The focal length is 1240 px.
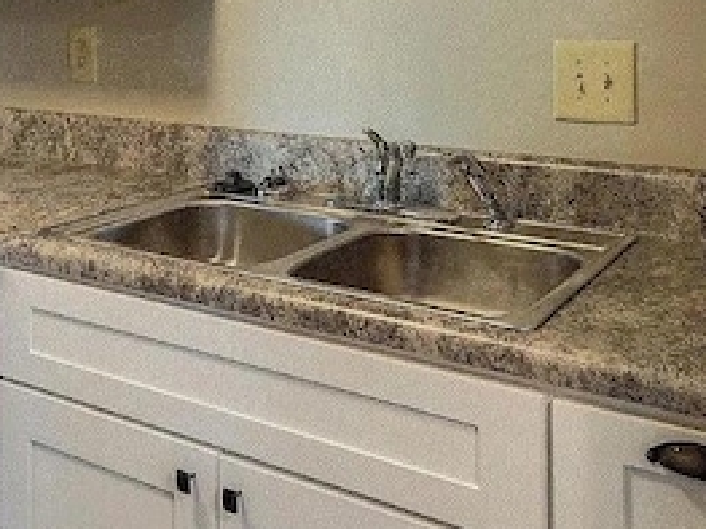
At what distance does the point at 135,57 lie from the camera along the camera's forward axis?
1986mm

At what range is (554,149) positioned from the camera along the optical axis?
162 centimetres

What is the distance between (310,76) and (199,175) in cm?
25

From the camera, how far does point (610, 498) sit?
3.38 ft

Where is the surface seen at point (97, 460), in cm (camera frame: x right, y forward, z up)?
(-29, 137, -22)

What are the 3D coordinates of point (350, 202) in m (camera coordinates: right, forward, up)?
(-0.01, 1.70, 0.08)

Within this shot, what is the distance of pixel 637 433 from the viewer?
1016mm

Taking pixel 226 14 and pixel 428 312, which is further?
pixel 226 14

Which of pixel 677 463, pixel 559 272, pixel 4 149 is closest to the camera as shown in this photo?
pixel 677 463

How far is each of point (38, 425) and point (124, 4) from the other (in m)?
0.82

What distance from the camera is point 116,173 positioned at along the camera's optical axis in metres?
1.98

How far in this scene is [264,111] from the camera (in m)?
1.86

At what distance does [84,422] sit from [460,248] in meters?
0.50

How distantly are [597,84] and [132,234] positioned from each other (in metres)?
0.61

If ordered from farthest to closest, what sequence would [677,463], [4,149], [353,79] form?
[4,149], [353,79], [677,463]

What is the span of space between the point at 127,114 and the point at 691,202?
3.02 feet

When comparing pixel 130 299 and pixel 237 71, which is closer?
pixel 130 299

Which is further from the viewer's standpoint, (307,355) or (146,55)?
(146,55)

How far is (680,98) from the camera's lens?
153cm

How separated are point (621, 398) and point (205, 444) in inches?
18.0

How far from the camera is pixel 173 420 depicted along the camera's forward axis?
4.29ft

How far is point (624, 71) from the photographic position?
5.10 feet

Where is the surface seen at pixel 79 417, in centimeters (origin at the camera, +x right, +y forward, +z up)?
(-31, 139, -17)
